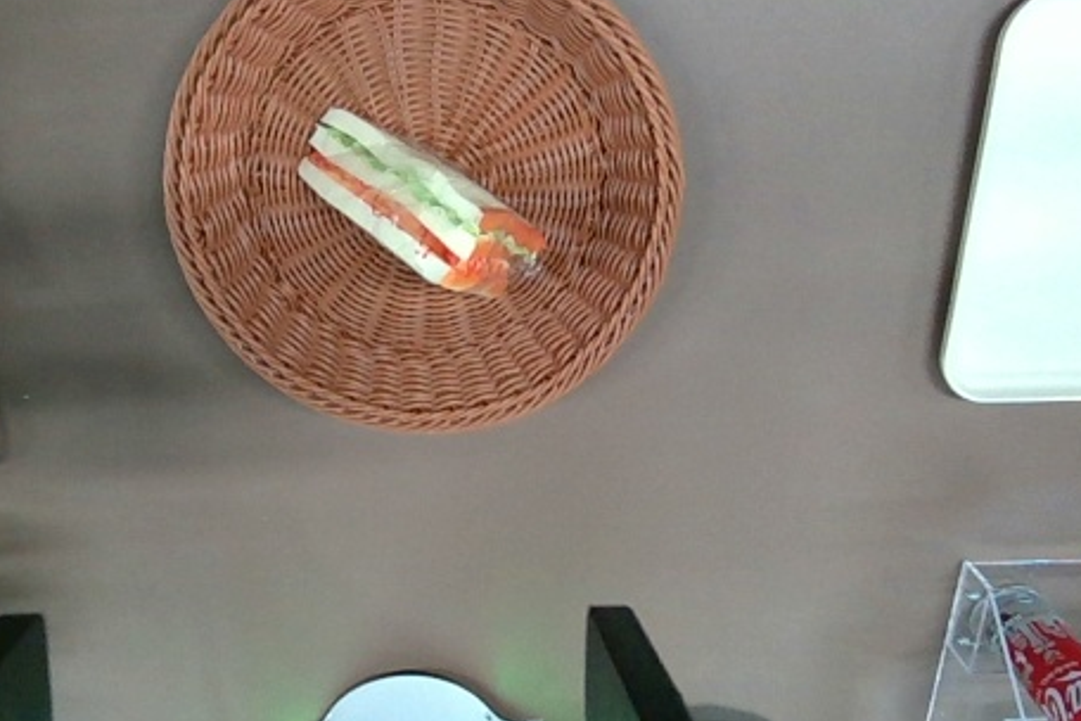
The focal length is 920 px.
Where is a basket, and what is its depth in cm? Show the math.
Pixel: (387, 20)
Edge pixels: (164, 176), (683, 176)
Apparent size = 683 - 164 = 519 px
True size ~ 29.2 cm
Depth = focal length * true size / apparent size = 920 * 29.2 / 519 = 51.8 cm
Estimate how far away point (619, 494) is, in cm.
65.4
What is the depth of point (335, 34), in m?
0.53
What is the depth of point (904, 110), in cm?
55.9
